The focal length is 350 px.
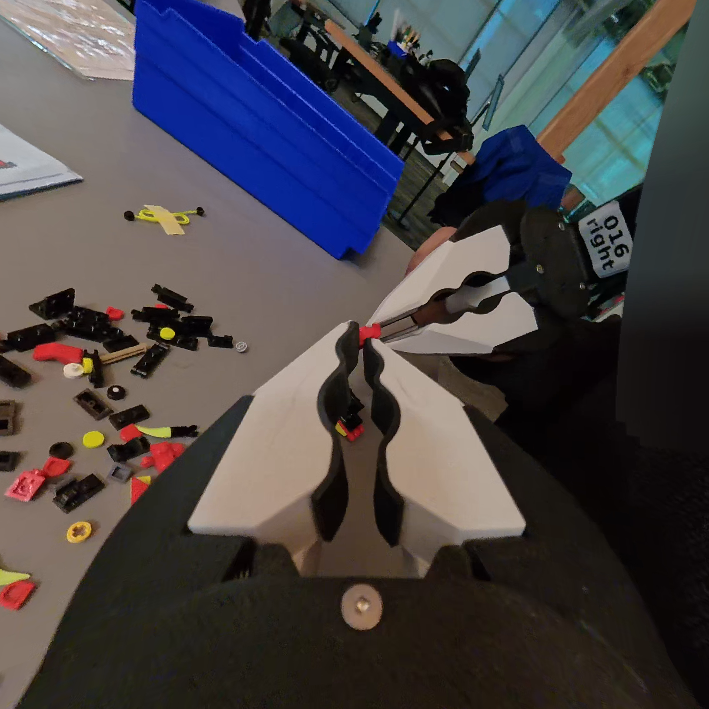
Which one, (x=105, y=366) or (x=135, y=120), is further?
(x=135, y=120)

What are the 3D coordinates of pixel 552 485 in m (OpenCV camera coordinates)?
(0.042, 0.028, 0.071)

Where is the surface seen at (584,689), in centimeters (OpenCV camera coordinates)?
(2.8, 4.1, 4.0)

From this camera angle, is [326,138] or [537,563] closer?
[537,563]

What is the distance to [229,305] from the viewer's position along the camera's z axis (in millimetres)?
282

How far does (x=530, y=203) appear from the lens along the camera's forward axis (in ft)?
7.319

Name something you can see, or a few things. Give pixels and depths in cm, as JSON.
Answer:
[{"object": "grey table", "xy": [266, 266], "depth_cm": 34.5}]

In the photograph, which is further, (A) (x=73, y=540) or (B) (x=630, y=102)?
(B) (x=630, y=102)

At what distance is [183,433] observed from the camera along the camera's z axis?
19.2 cm

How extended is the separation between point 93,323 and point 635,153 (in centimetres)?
660.4

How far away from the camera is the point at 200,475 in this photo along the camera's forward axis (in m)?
0.074

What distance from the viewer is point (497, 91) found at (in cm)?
256.2

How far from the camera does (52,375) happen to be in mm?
179

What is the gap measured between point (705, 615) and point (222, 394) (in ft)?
0.843

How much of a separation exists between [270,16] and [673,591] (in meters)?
5.829

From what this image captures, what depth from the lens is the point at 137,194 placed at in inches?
11.99

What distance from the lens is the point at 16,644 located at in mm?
119

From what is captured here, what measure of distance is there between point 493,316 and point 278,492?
152mm
